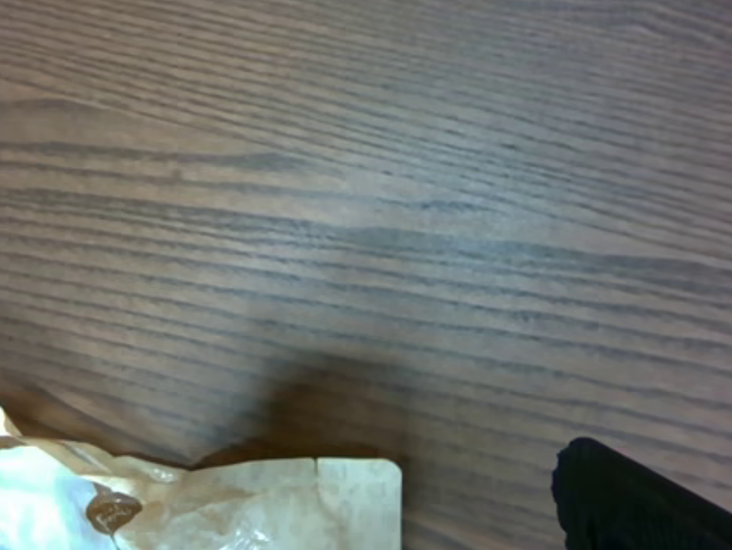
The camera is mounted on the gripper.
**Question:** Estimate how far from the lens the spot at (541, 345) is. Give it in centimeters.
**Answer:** The depth is 22.4 cm.

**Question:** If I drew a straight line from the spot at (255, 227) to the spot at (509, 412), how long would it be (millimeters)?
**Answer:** roughly 120 mm

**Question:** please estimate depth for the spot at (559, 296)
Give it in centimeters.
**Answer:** Somewhere near 22.5 cm.

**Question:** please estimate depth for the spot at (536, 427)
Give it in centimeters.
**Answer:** 22.3 cm, roughly.

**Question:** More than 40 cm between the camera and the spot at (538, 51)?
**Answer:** No.

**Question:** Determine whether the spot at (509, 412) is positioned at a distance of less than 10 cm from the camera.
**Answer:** No.

